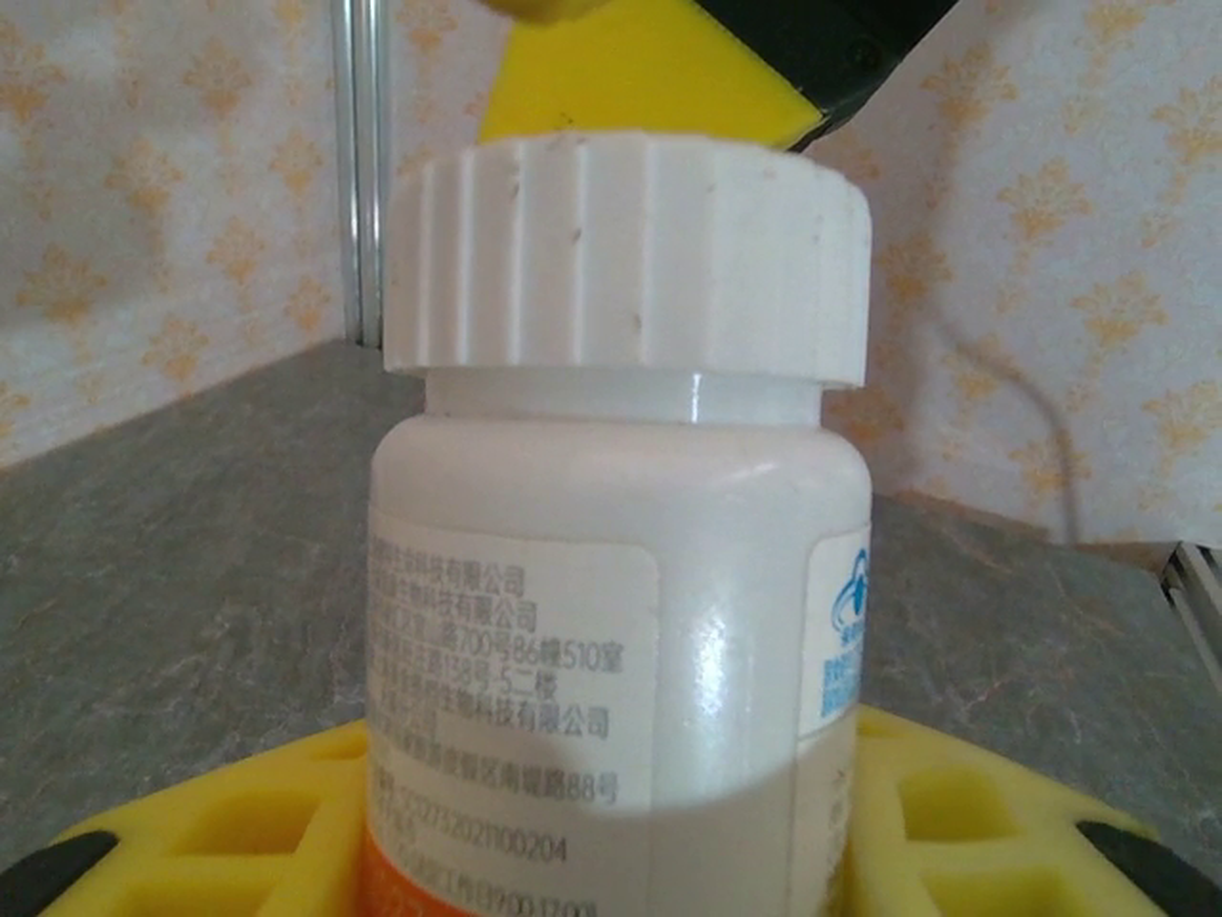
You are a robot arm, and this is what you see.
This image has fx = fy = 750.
With respect to the ribbed cap at (566, 249), does the white pill bottle appear down or up in the frame?
down

In the robot's view, is the ribbed cap at (566, 249) wider than 25 mm? Return a boolean.
false

